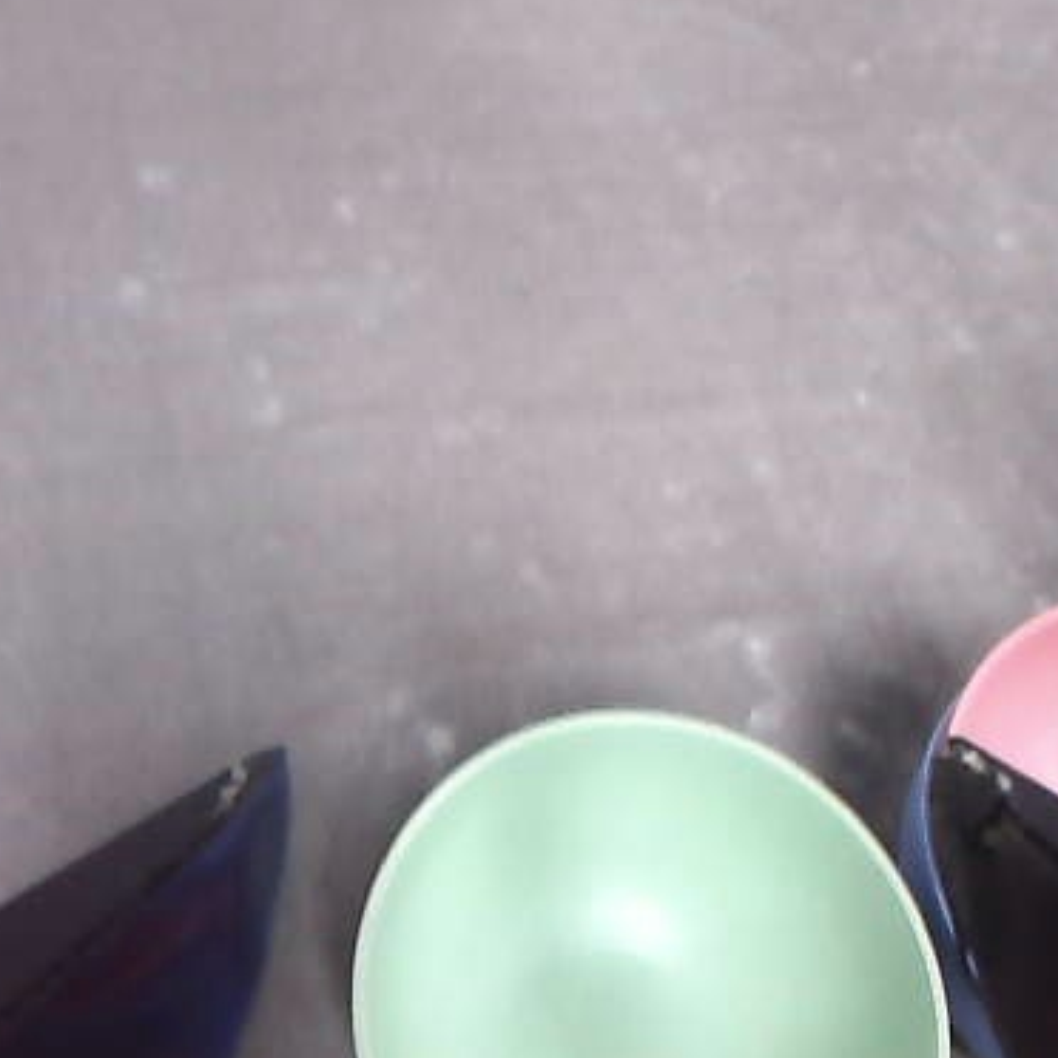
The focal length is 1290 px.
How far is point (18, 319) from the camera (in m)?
0.508
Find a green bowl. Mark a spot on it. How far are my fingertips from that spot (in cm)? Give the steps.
Where the fingertips would meet: at (612, 786), depth ≈ 13.3 cm
Green bowl: at (644, 976), depth ≈ 38.7 cm
Ahead = object depth - fingertip depth = 38.7 - 13.3 = 25.4 cm
Right of the fingertips ≈ 0.9 cm
Down from the fingertips ≈ 10.8 cm
Distance = sqrt(ahead^2 + right^2 + down^2) = sqrt(25.4^2 + 0.9^2 + 10.8^2) = 27.6 cm
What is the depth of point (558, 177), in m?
0.638
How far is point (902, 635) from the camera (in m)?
0.505
